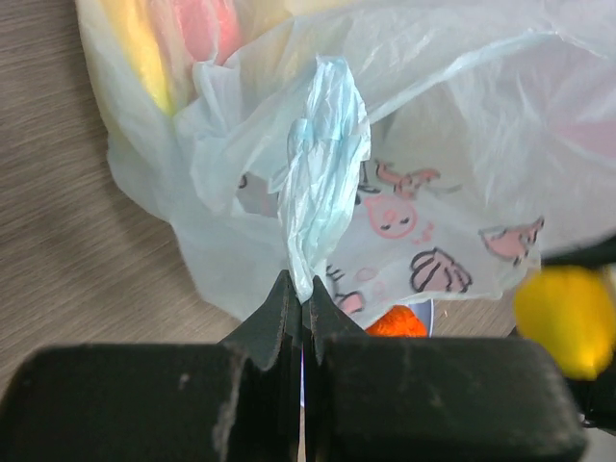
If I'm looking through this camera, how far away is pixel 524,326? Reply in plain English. Seen from the camera, pixel 524,326 lies at a depth of 0.188 m.
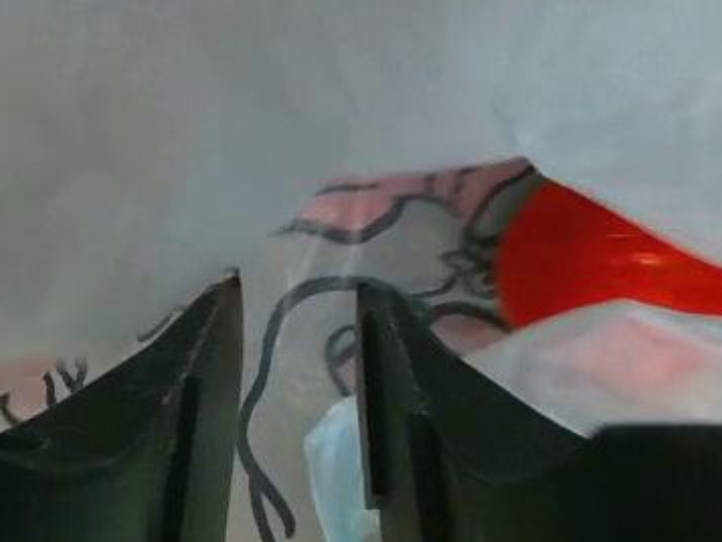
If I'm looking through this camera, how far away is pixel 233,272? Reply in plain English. Seen from the camera, pixel 233,272 lies at a depth of 0.267 m.
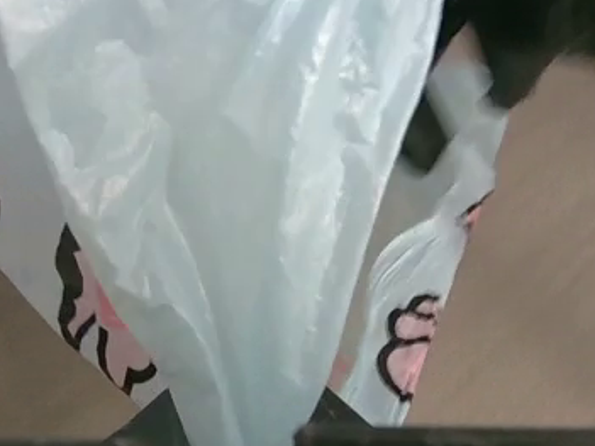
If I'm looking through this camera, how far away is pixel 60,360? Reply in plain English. Seen from the camera, pixel 60,360 lies at a depth of 0.418 m.
